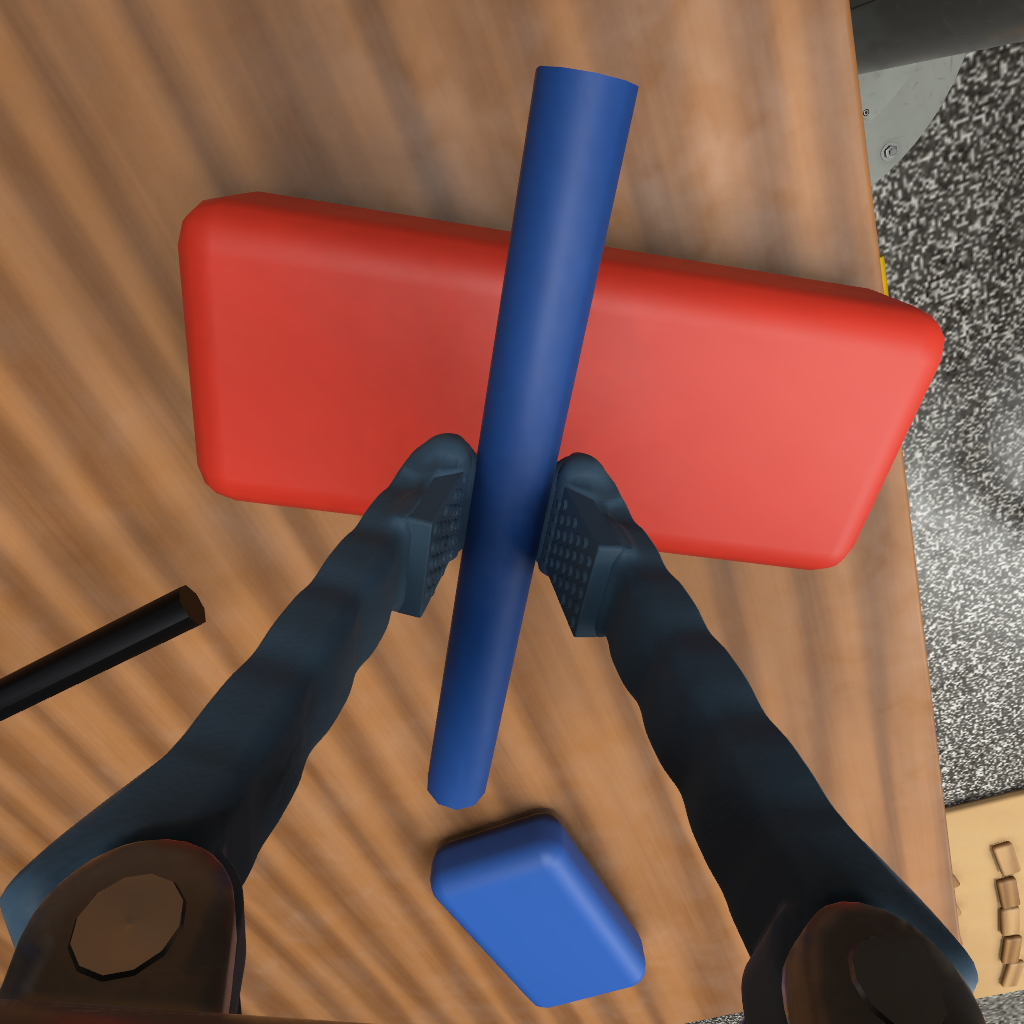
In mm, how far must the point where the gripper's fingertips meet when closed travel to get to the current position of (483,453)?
23

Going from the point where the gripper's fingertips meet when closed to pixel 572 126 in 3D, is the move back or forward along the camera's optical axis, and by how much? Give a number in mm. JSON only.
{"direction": "back", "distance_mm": 56}

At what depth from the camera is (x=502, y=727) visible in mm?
504

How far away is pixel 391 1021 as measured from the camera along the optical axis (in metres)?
0.720

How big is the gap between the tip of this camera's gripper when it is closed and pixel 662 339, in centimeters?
14.2

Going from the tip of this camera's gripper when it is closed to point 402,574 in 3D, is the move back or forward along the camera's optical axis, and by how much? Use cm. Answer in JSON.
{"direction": "back", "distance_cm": 3.7}

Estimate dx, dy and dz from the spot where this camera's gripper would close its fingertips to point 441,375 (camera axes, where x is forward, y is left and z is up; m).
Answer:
(0.111, 0.029, 0.056)

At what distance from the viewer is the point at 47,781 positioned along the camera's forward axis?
1.731 feet

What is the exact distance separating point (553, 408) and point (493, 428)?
0.048 feet

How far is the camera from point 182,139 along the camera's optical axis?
0.313 m

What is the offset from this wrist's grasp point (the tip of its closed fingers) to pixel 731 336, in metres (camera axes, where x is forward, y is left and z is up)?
(0.104, -0.095, 0.071)

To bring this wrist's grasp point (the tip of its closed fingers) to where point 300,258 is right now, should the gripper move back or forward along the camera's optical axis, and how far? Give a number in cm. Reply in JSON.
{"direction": "forward", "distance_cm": 8.8}

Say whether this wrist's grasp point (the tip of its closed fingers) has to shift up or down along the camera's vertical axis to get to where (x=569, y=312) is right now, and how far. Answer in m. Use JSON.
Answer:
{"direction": "up", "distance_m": 0.038}

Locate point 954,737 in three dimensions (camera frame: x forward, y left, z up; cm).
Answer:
(172.9, -116.1, -59.2)

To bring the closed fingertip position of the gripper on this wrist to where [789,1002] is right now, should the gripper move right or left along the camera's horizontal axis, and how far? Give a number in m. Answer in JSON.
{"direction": "right", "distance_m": 0.031}

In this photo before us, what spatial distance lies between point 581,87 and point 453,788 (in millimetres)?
188

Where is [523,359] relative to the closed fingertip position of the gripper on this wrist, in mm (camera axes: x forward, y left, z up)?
(-35, -4, 29)

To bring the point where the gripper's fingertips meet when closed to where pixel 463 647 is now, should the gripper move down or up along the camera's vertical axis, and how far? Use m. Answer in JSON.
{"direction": "down", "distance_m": 0.041}

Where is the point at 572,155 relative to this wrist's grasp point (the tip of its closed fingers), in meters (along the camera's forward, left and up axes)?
(-0.054, -0.013, 0.063)

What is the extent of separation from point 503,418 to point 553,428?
0.012 metres
